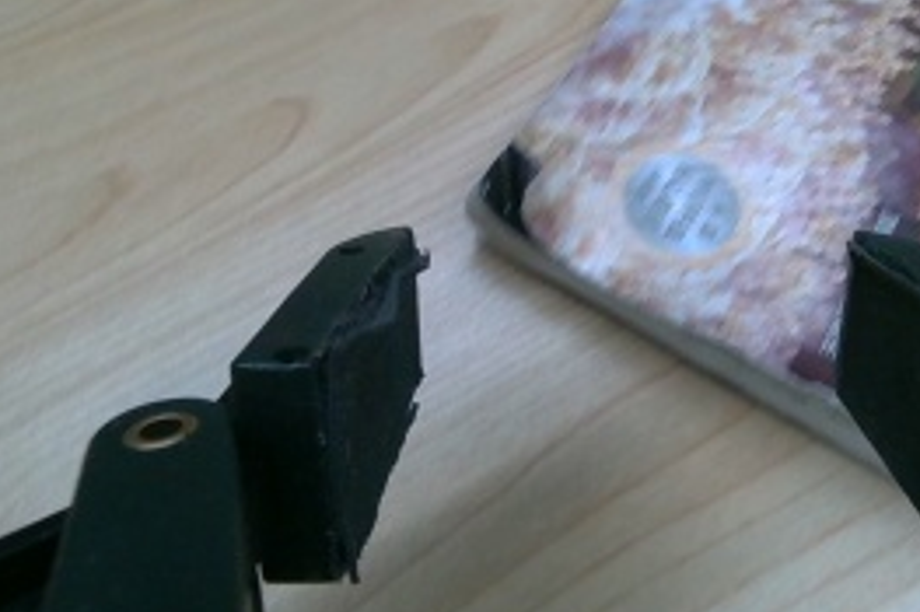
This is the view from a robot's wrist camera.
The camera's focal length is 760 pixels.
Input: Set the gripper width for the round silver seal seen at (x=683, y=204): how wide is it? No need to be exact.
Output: 0.02 m
